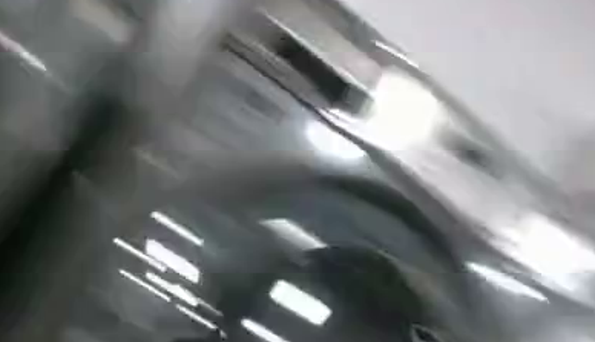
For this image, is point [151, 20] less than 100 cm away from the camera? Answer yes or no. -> Yes
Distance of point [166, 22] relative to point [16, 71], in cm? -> The distance is about 18.0 cm.
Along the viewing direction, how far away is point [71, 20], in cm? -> 59.1 cm or so.
